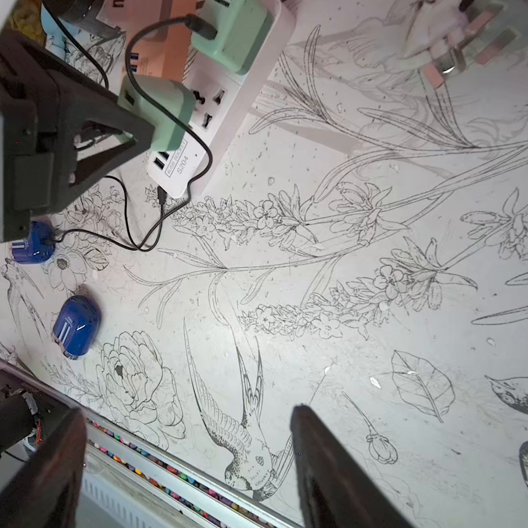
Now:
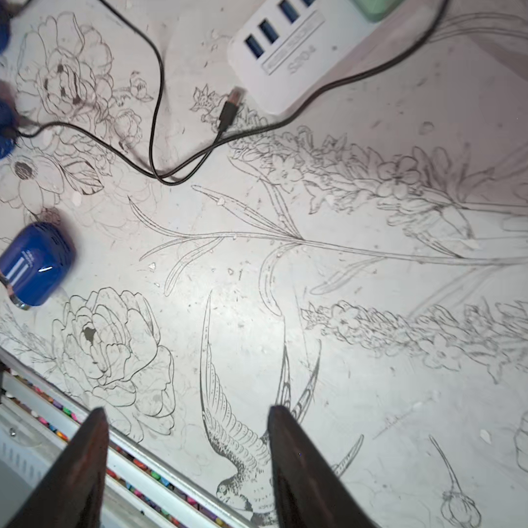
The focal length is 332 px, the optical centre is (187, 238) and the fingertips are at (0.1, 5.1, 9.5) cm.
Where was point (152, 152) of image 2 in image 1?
[129, 233]
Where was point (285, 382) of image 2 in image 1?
[244, 374]
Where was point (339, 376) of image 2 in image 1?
[274, 361]
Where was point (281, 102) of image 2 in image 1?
[180, 190]
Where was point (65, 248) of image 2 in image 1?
[92, 310]
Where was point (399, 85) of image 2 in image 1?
[249, 160]
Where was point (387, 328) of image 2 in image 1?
[291, 316]
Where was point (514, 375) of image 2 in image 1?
[375, 331]
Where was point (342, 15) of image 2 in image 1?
[194, 138]
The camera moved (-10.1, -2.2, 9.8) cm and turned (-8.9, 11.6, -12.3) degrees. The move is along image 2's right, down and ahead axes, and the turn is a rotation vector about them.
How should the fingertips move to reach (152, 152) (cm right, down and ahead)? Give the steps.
Match in image 1: (129, 233)
Lens distortion: small
With the camera's turn undone = (129, 233) rotated by (8.9, -11.6, 12.3) degrees = (63, 158)
Disparity in x = 63 - 152 = -89 px
Pixels from centre = 63 - 187 = -124 px
Depth = (focal length * move right - pixels from centre * move ahead) / disparity = (332 * (-10.1) - (-124) * 9.8) / (-89) = (-3353.2 - (-1215.2)) / (-89) = -2138 / (-89) = 24.0 cm
Right of the camera: about -2.5 cm
Down from the camera: about -5.8 cm
From the fingertips = (right, down, depth) - fingertips = (-2.5, -5.8, 24.0) - (0.1, 5.1, 9.5) = (-2.6, -10.9, 14.5) cm
Between the fingers? no
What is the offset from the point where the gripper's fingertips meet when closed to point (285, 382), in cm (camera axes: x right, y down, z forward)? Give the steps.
Match in image 1: (244, 374)
Lens distortion: small
With the camera's turn undone = (244, 374) rotated by (8.9, -11.6, 12.3) degrees = (152, 318)
Disparity in x = 152 - 285 = -133 px
Pixels from centre = 152 - 187 = -35 px
Depth = (focal length * move right - pixels from centre * move ahead) / disparity = (332 * (-10.1) - (-35) * 9.8) / (-133) = (-3353.2 - (-343)) / (-133) = -3010.2 / (-133) = 22.6 cm
Right of the camera: about 6.7 cm
Down from the camera: about 9.2 cm
From the fingertips = (right, down, depth) - fingertips = (6.7, 9.2, 22.6) - (0.1, 5.1, 9.5) = (6.6, 4.1, 13.1) cm
Between the fingers? no
